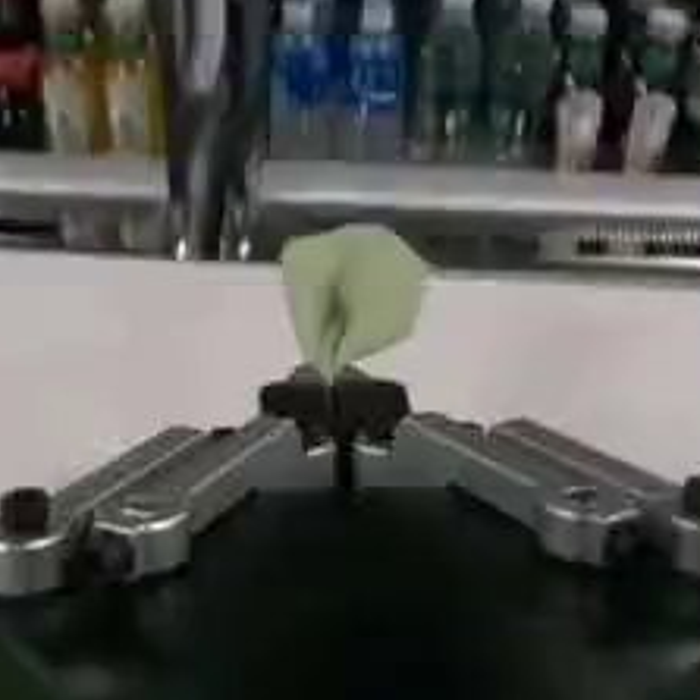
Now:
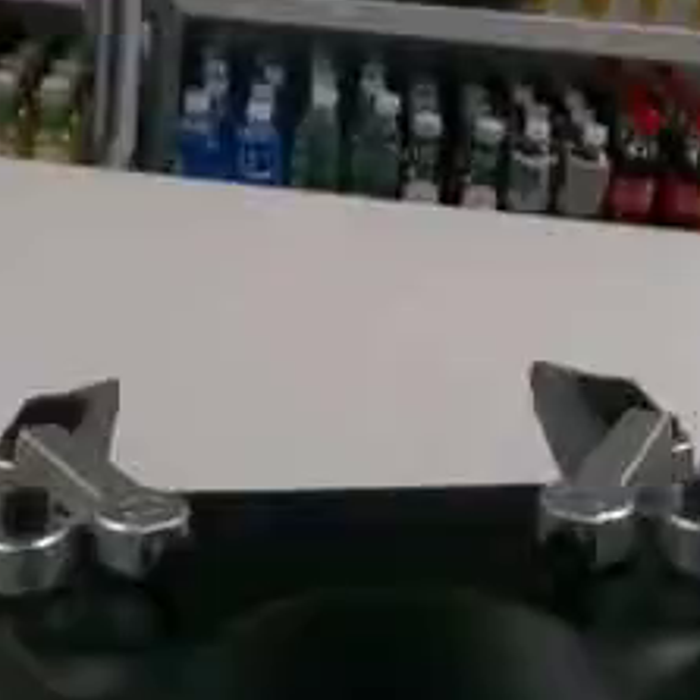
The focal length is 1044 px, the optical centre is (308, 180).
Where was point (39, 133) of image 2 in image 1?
[109, 62]
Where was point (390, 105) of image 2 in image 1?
[543, 1]
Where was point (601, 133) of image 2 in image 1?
out of view
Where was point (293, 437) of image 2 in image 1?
out of view
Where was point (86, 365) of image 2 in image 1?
out of view
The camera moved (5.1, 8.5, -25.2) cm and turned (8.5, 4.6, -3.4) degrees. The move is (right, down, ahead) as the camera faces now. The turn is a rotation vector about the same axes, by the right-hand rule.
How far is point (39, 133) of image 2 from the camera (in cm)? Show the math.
Same point in image 1: (109, 62)
Lens distortion: small
With the camera's turn undone = (109, 62) rotated by (-8.5, -4.6, 3.4) degrees = (25, 202)
Disparity in y = 202 - 133 = 69 px
Pixels from centre = 202 - 180 = 22 px
Depth = (focal length * move down - pixels from centre * move ahead) / disparity = (1044 * 8.5 - 22 * (-25.2)) / 69 = (8874 - (-554.4)) / 69 = 9428.4 / 69 = 136.6 cm
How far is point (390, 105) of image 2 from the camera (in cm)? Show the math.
Same point in image 1: (543, 1)
Lens distortion: small
With the camera's turn undone = (543, 1) rotated by (-8.5, -4.6, 3.4) degrees = (459, 170)
Disparity in x = 459 - 390 = 69 px
Pixels from centre = 459 - 308 = 151 px
Depth = (focal length * move right - pixels from centre * move ahead) / disparity = (1044 * 5.1 - 151 * (-25.2)) / 69 = (5324.4 - (-3805.2)) / 69 = 9129.6 / 69 = 132.3 cm
